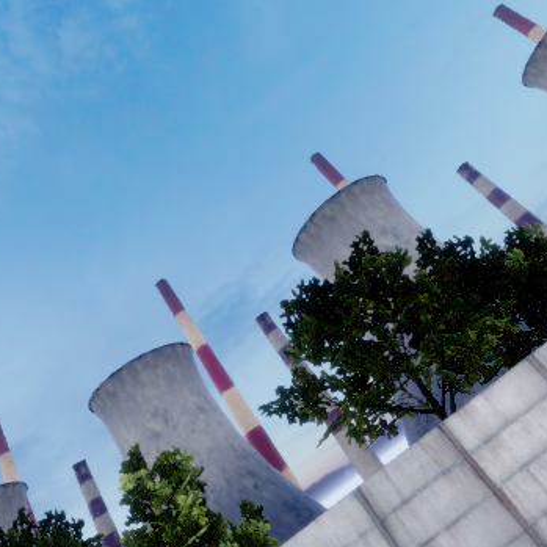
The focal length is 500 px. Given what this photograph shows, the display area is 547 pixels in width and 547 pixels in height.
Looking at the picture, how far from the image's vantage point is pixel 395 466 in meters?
14.5

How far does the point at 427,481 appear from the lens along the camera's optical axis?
14.2m

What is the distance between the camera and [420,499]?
1410cm

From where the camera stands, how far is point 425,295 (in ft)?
54.3

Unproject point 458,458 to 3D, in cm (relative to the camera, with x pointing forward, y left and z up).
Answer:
(1413, -472, -472)

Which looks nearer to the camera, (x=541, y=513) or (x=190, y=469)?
(x=541, y=513)

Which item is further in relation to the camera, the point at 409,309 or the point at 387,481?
the point at 409,309

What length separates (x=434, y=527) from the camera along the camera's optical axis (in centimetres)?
1384

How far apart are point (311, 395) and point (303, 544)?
4.99 m

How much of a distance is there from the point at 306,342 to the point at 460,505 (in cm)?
727

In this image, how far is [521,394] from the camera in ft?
46.2

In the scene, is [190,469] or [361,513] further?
[190,469]

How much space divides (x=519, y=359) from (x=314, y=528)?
10.4m

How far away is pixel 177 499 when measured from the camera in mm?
17783

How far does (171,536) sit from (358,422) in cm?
703

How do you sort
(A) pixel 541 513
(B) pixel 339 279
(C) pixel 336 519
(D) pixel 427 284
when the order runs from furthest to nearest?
(B) pixel 339 279 > (D) pixel 427 284 > (C) pixel 336 519 > (A) pixel 541 513

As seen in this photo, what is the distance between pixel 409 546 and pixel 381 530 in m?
0.74

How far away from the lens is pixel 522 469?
13648 millimetres

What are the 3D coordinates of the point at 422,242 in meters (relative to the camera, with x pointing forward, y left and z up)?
(20.75, -5.88, 1.36)

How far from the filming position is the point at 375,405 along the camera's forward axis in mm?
18067

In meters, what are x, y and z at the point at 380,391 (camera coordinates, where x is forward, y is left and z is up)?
(19.93, -3.91, -4.32)

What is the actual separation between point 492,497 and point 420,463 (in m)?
1.75

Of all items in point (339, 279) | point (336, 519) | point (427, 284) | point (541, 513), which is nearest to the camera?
point (541, 513)
